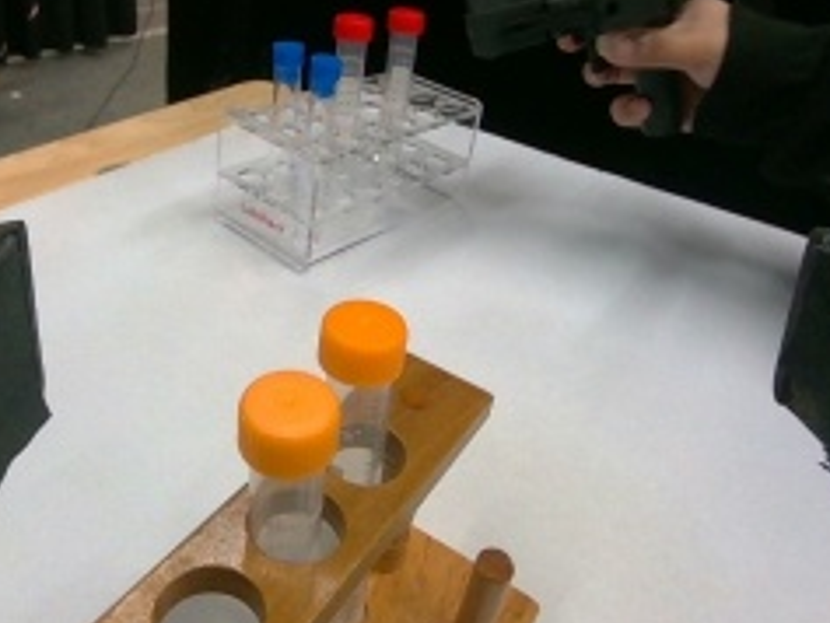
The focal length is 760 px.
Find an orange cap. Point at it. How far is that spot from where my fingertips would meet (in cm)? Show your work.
Where the fingertips would meet: at (400, 275), depth: about 11.4 cm
Orange cap: at (288, 407), depth: about 15.4 cm
Ahead = object depth - fingertip depth = 15.4 - 11.4 = 4.0 cm
Right of the fingertips: about -1.9 cm
Down from the fingertips: about 2.9 cm
Total distance = sqrt(ahead^2 + right^2 + down^2) = sqrt(4.0^2 + (-1.9)^2 + 2.9^2) = 5.3 cm
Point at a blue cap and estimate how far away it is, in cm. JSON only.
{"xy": [323, 61], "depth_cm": 39.5}
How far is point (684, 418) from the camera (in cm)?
35.8
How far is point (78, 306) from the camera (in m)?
0.379
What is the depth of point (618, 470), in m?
0.323
